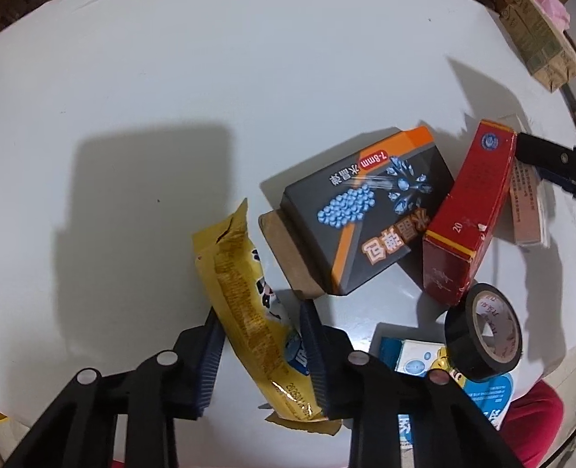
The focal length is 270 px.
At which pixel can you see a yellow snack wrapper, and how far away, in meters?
(251, 313), 0.103 meters

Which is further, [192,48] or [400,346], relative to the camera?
[192,48]

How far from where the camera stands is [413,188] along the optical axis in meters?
0.117

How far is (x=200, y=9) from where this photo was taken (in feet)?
0.490

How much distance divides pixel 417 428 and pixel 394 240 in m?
0.077

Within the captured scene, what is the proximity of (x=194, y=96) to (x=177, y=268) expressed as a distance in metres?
0.099

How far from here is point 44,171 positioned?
0.120m

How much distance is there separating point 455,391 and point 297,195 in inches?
3.65

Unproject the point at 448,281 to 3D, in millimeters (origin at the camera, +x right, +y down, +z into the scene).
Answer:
(75, 22, 110)

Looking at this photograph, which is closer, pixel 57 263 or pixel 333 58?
pixel 57 263

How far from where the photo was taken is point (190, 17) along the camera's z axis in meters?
0.147

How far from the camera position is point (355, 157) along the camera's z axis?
0.379ft

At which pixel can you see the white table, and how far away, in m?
[220, 87], 0.140 m

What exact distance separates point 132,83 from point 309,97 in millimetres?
114

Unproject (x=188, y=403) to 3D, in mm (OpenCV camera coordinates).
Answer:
(-26, 47, 61)

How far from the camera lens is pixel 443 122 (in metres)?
0.156

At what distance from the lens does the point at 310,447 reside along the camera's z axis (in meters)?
0.120

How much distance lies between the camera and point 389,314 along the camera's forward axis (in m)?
0.134

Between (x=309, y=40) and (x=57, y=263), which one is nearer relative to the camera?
(x=57, y=263)
